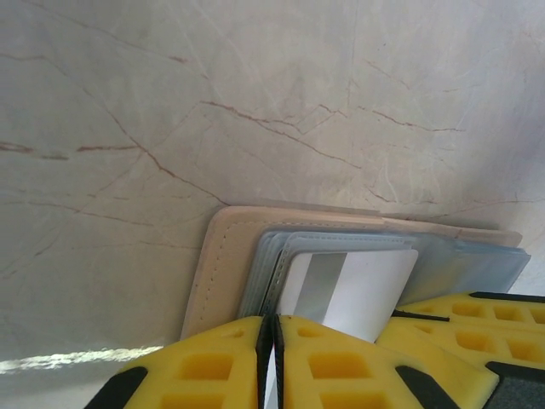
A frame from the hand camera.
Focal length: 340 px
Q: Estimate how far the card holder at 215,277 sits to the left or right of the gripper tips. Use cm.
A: left 1.4 cm
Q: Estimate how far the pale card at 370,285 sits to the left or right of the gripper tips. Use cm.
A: right 3.2 cm
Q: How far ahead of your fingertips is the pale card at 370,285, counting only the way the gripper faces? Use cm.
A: 1.7 cm
